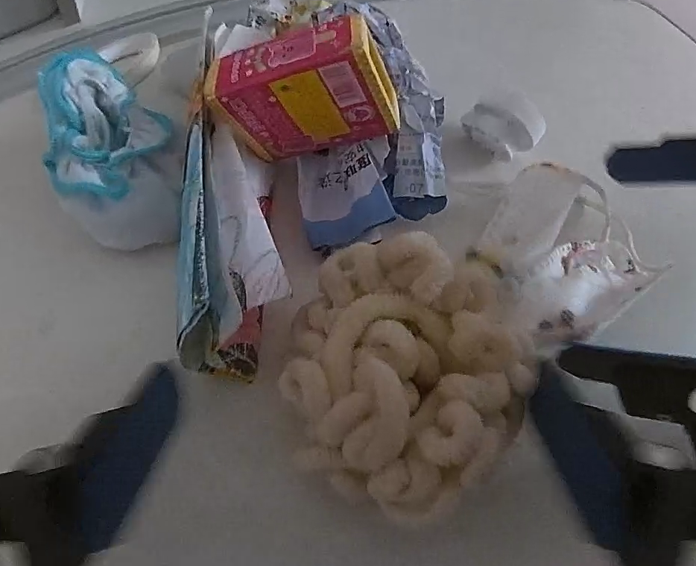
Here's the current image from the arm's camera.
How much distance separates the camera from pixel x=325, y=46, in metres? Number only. 0.117
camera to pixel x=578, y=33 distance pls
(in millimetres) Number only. 264
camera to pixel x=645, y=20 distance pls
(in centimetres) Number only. 30.8
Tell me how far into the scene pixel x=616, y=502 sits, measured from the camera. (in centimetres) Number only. 7.0
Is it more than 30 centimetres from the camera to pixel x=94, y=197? Nope
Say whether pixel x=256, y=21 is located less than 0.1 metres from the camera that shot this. Nope
